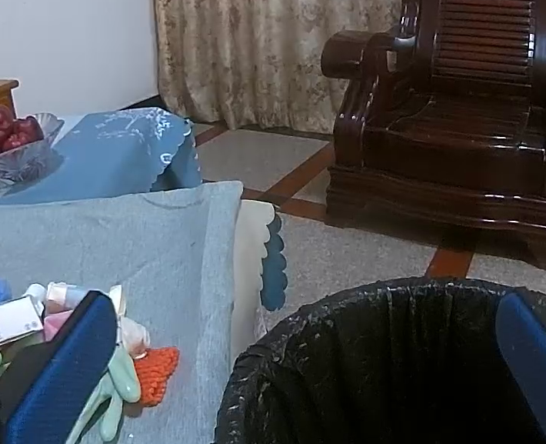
the surface at <139, 242> z distance from camera (metres):
0.62
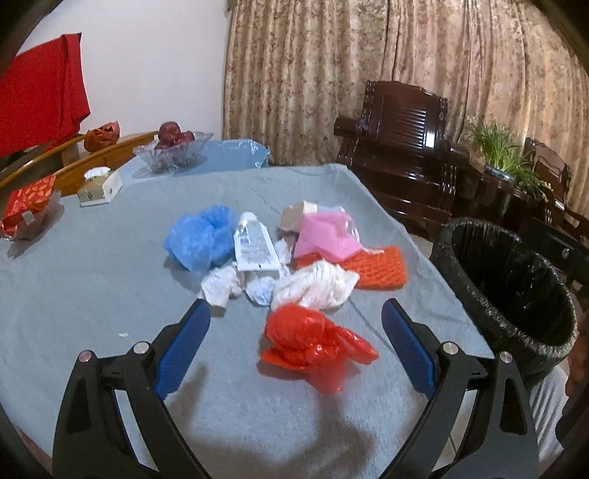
the surface at <405, 123> z distance from camera (metres):
1.48
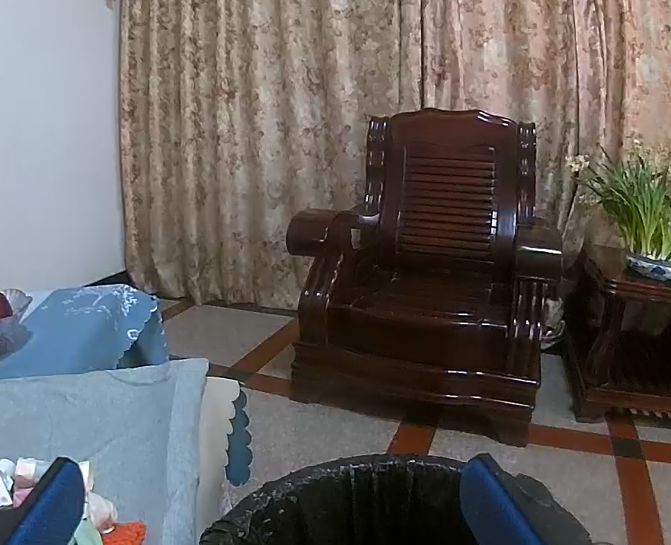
the surface at <330, 256> z distance from camera (metres):
1.51
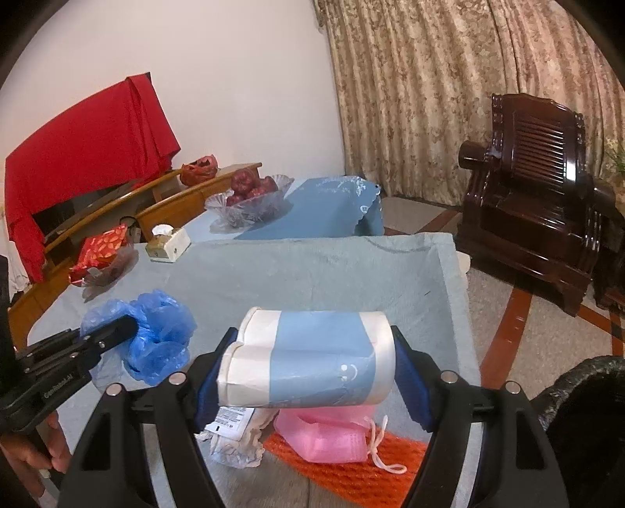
the surface at <445, 114> z distance from camera (metres):
1.40
